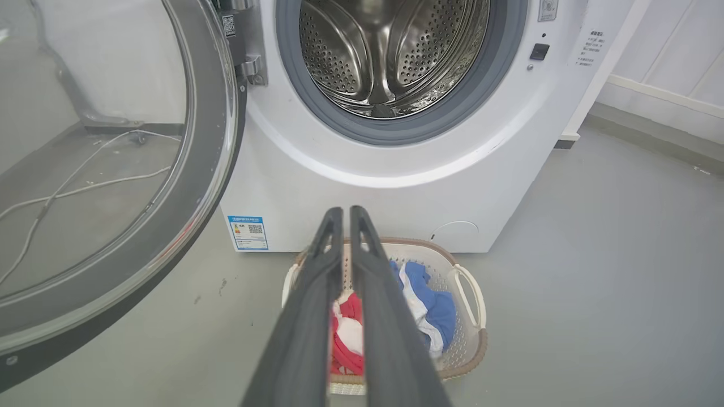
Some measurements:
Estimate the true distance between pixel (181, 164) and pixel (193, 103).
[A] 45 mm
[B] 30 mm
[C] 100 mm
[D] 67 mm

D

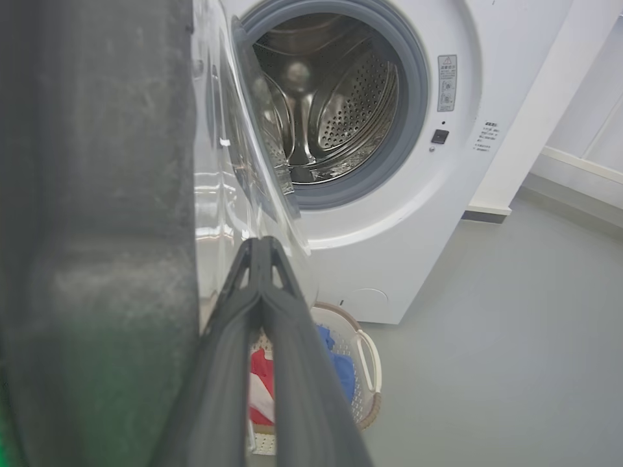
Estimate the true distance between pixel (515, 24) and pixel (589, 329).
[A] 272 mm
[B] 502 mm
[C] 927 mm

C

